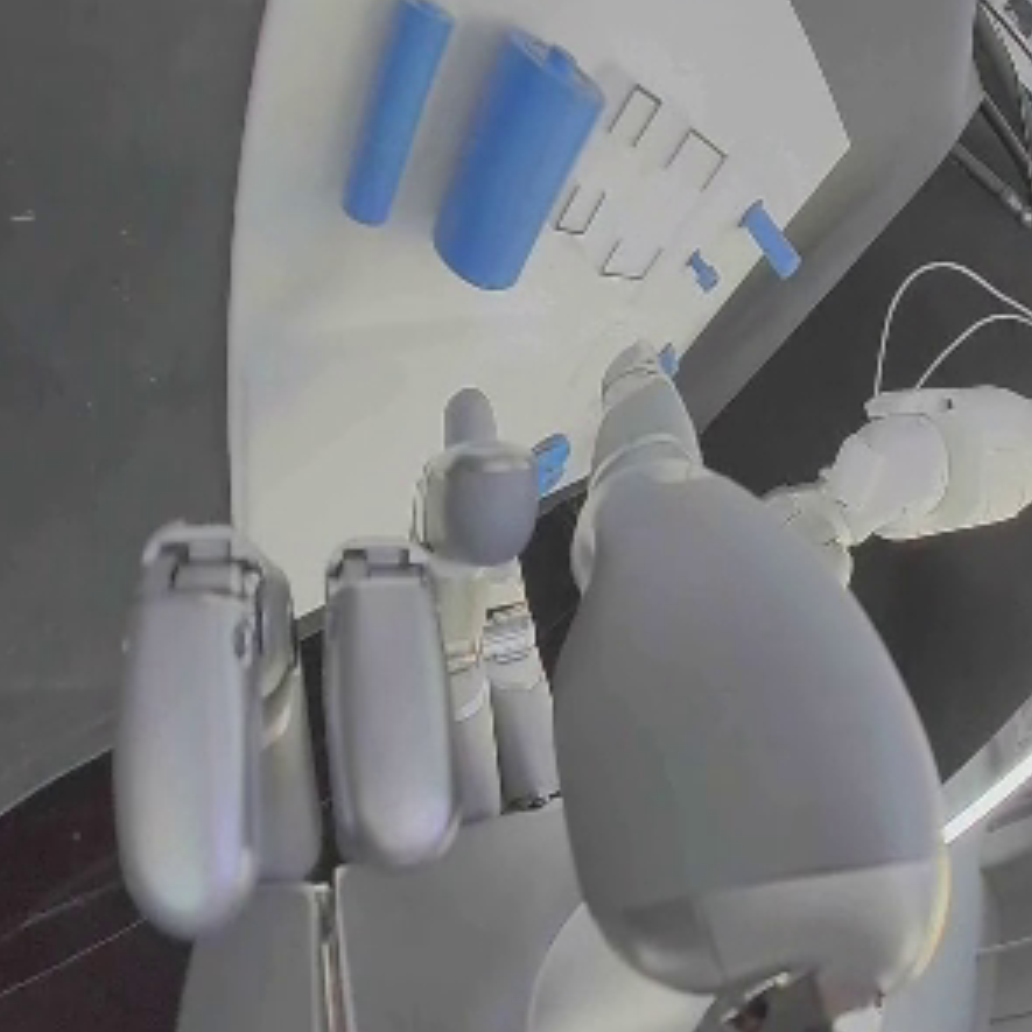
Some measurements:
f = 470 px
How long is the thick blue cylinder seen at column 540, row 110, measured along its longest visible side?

0.063 metres

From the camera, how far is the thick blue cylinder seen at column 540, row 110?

0.108 metres

